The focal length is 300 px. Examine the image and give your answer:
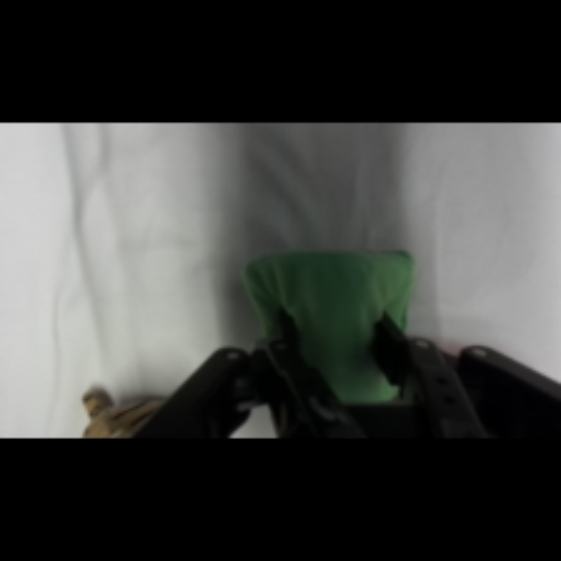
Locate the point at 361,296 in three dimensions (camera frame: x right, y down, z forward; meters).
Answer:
(0.038, 0.006, 0.143)

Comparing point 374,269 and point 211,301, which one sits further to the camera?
point 211,301

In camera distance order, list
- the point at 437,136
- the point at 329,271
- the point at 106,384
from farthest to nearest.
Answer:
the point at 106,384 > the point at 437,136 > the point at 329,271

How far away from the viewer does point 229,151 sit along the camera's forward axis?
0.196 m

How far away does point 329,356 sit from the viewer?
14.1 centimetres

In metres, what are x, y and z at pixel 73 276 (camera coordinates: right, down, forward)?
(-0.141, -0.005, 0.206)

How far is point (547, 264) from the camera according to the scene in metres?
0.204

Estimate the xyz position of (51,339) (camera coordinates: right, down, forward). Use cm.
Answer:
(-16.0, 3.8, 21.1)

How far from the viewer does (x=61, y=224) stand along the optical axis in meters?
0.201

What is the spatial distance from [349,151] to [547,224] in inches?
5.51

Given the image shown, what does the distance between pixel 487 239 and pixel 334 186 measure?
0.108 metres

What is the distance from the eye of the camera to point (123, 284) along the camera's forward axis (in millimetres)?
206

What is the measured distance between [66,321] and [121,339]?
39mm

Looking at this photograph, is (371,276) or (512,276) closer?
(371,276)

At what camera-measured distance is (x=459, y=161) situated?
196mm

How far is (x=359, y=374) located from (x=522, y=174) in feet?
0.573

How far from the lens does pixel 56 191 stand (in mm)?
199

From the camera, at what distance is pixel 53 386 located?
0.215 m

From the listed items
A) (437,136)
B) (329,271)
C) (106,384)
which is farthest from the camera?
(106,384)

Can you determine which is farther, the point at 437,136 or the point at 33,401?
the point at 33,401

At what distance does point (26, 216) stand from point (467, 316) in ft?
0.999

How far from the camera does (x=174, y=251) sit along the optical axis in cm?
20.3

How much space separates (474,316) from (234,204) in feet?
0.592
